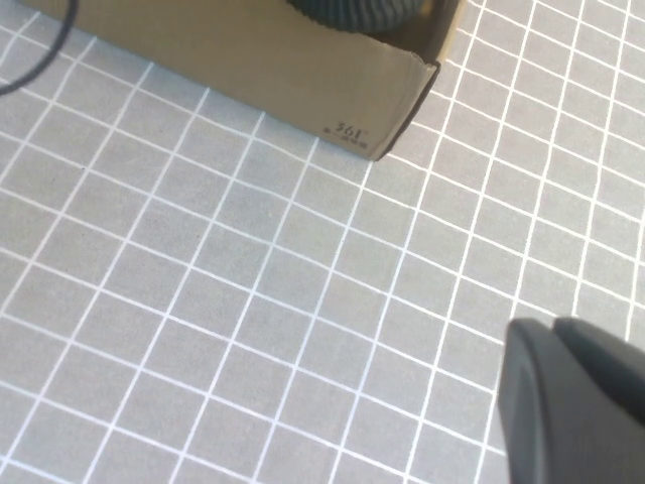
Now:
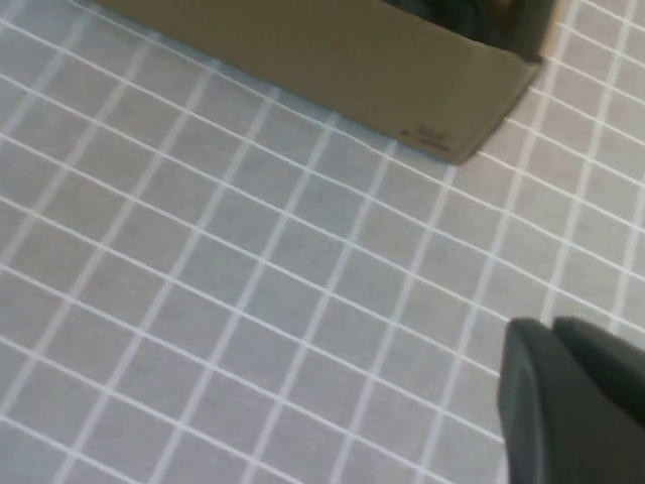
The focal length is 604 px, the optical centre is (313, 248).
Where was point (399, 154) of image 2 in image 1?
[318, 159]
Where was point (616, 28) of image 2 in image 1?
[517, 35]
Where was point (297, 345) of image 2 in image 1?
[224, 343]
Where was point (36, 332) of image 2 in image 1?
out of view
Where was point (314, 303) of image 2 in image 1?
[239, 302]
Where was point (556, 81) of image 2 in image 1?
[462, 86]
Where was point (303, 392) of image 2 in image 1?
[230, 387]
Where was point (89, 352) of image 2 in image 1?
[22, 361]
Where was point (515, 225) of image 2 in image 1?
[425, 221]
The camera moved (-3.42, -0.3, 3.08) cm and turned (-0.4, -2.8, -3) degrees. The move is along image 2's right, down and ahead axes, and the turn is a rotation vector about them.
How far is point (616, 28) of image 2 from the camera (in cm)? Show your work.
In image 1: (517, 35)
Lens distortion: small
With the camera's turn undone = (517, 35) rotated by (0.4, 2.8, 3) degrees = (562, 38)
Disparity in x = 562 - 616 = -54 px
Pixels from centre = 562 - 313 = 249 px
Depth = (focal length · move right - pixels from centre · move ahead) / disparity = (604 · (-3.42) - 249 · 3.08) / (-54) = (-2065.68 - 766.92) / (-54) = -2832.6 / (-54) = 52.5 cm
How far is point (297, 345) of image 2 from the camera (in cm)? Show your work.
In image 1: (224, 343)
Lens distortion: small
With the camera's turn undone = (224, 343) rotated by (0.4, 2.8, 3) degrees = (249, 334)
Disparity in x = 249 - 297 = -48 px
Pixels from centre = 249 - 313 = -64 px
Depth = (focal length · move right - pixels from centre · move ahead) / disparity = (604 · (-3.42) - (-64) · 3.08) / (-48) = (-2065.68 - (-197.12)) / (-48) = -1868.56 / (-48) = 38.9 cm
